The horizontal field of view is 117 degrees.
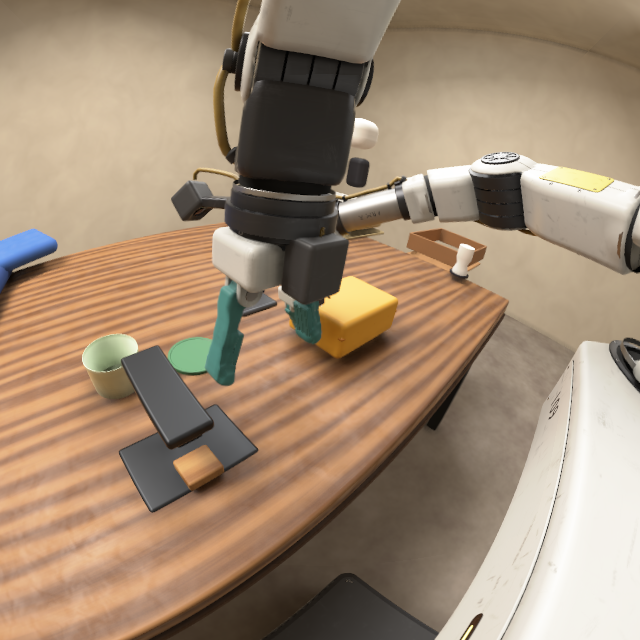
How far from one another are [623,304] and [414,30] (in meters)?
3.722

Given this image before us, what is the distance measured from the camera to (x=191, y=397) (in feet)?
1.252

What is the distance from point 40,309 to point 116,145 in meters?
2.598

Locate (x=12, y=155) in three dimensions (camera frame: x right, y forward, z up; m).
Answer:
(-2.698, 1.500, 1.444)

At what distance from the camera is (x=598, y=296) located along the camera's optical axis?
7.133 feet

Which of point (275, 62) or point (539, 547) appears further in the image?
point (275, 62)

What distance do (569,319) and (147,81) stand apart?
4.824m

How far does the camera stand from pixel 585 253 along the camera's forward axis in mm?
224

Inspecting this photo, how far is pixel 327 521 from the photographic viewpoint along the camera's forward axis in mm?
419

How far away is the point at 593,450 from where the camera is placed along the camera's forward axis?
0.098 m

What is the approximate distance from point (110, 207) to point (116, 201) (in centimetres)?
8.7

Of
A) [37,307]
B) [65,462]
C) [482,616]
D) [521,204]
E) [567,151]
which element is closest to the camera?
[482,616]

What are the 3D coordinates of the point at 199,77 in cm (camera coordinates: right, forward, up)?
(-128.1, 245.0, 257.8)

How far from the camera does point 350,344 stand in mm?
653

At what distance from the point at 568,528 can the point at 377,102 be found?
4.156 m

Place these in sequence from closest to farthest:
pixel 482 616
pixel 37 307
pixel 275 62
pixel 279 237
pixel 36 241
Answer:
pixel 482 616
pixel 275 62
pixel 279 237
pixel 37 307
pixel 36 241

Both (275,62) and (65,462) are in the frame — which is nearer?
(275,62)

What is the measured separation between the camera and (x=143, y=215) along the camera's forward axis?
9.357 feet

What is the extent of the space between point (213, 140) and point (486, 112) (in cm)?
296.6

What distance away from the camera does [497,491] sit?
1.190 m

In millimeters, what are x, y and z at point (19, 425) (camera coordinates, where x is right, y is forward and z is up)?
(-541, 354, -190)

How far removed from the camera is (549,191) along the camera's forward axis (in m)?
0.231

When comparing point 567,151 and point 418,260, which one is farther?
point 567,151
